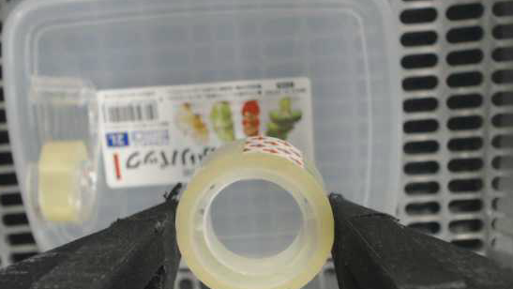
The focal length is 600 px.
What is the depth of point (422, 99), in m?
0.398
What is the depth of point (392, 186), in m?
0.331
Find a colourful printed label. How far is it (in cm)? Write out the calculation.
Location: (159, 131)
Endpoints: (101, 139), (312, 125)
Apparent span = √((312 - 101)² + (139 - 125)²) = 211 px
Physical span ≈ 11.4 cm
Depth = focal length · physical span / apparent span = 600 · 11.4 / 211 = 32.4 cm
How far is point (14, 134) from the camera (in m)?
0.314
